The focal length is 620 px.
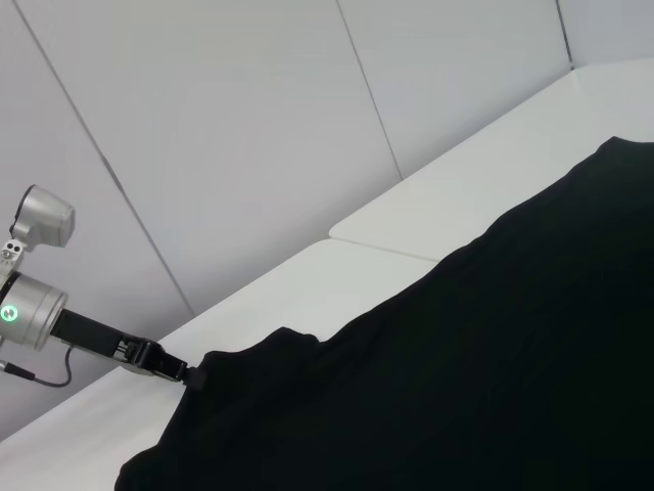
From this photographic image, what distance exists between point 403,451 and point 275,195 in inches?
20.37

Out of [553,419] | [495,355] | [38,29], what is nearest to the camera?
[553,419]

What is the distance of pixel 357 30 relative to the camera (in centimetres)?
88.5

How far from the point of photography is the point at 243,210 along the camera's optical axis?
861 mm

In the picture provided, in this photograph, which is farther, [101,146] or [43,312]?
[101,146]

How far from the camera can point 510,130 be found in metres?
0.948

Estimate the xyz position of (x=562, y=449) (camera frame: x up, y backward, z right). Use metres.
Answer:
(-0.122, -0.377, 0.138)

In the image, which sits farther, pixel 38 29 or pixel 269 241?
pixel 269 241

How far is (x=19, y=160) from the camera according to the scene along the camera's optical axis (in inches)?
28.54

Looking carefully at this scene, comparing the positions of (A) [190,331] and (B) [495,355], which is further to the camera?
(A) [190,331]

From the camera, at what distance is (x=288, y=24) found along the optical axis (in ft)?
2.753

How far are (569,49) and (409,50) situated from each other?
1.030 ft

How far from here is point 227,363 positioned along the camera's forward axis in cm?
62.5

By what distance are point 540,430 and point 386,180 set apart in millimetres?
610

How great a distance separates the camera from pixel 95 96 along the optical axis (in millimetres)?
748

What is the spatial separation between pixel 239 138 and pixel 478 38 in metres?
0.419

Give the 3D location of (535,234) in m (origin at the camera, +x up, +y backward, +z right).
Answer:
(0.012, -0.624, 0.203)

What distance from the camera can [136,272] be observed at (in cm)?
80.9

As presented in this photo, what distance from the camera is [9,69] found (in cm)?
70.2

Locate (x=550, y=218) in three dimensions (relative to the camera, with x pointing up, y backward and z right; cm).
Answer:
(3.0, -64.2, 22.4)

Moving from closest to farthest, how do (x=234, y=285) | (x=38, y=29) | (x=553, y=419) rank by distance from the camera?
(x=553, y=419) → (x=38, y=29) → (x=234, y=285)

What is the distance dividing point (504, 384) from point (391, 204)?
457 mm

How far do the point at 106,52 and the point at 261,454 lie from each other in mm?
519
